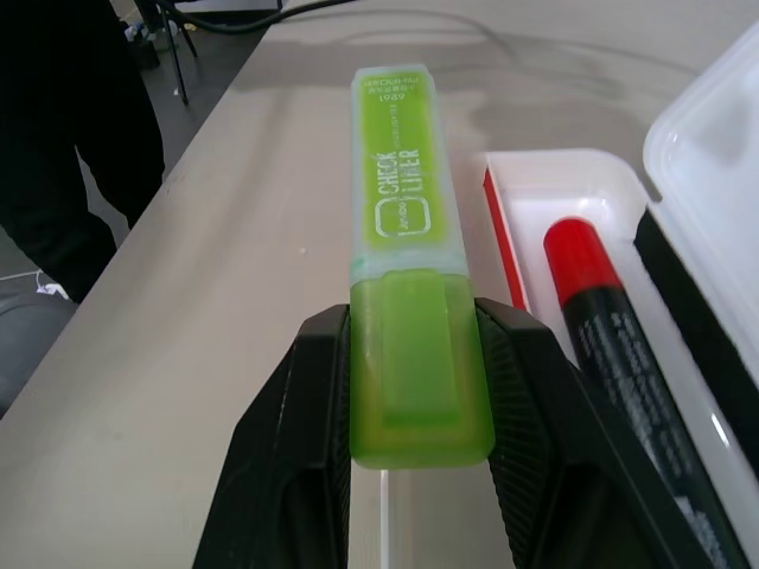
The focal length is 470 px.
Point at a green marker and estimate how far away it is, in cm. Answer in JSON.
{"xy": [420, 406], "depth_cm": 7.9}
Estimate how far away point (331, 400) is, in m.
0.07
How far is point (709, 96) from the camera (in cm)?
15.1
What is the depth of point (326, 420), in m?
0.06
